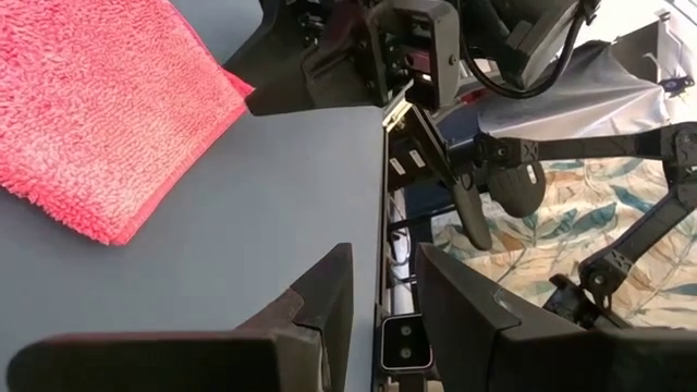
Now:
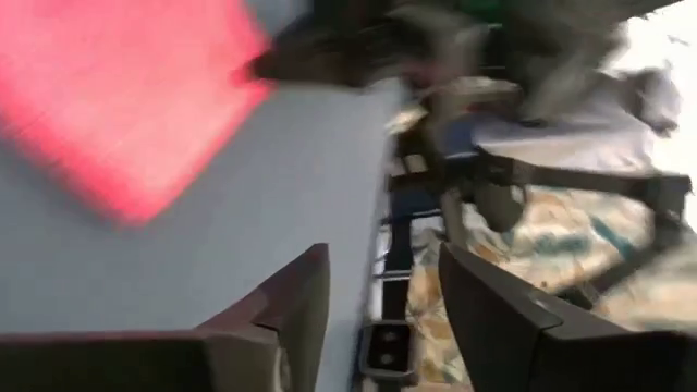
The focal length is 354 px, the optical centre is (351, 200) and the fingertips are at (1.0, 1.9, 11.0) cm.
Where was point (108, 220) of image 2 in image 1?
[93, 241]
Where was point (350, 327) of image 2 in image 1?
[370, 324]
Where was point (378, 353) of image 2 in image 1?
[397, 348]
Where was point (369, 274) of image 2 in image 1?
[381, 273]
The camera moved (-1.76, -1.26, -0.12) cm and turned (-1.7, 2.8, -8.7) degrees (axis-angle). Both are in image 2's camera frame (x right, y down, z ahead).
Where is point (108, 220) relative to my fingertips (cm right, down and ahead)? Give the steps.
Match in image 1: (93, 241)
Lens distortion: small
With the camera's turn undone = (93, 241) rotated by (1.7, -2.8, 8.7) degrees = (63, 190)
Shift in x = 63 − 108 = -45 px
Pixels from centre = 63 − 351 = -288 px
Depth = (focal length × move right − pixels from centre × move ahead) / shift = (354 × (-1.76) − (-288) × (-0.12)) / (-45) = (-623.04 − 34.56) / (-45) = -657.6 / (-45) = 14.6 cm
Right of the camera ≈ -10.2 cm
Down from the camera ≈ 0.8 cm
Offset = (right, down, depth) − fingertips = (-10.2, 0.8, 14.6) − (1.0, 1.9, 11.0) = (-11.2, -1.1, 3.6) cm
Between the fingers? no
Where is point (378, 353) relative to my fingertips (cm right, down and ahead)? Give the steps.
Match in image 1: (397, 348)
Lens distortion: small
With the camera's turn undone = (397, 348) rotated by (1.7, -2.8, 8.7) degrees = (357, 339)
Shift in x = 357 − 378 = -21 px
Pixels from centre = 357 − 351 = 6 px
Depth = (focal length × move right − pixels from centre × move ahead) / shift = (354 × (-1.76) − 6 × (-0.12)) / (-21) = (-623.04 − (-0.72)) / (-21) = -622.32 / (-21) = 29.6 cm
Right of the camera = (x − centre x) × depth / focal length = (378 − 351) × 29.6 / 354 = 2.3 cm
Down from the camera = (y − centre y) × depth / focal length = (353 − 200) × 29.6 / 354 = 12.8 cm
Offset = (right, down, depth) − fingertips = (2.3, 12.8, 29.6) − (1.0, 1.9, 11.0) = (1.3, 10.9, 18.6) cm
Between the fingers? no
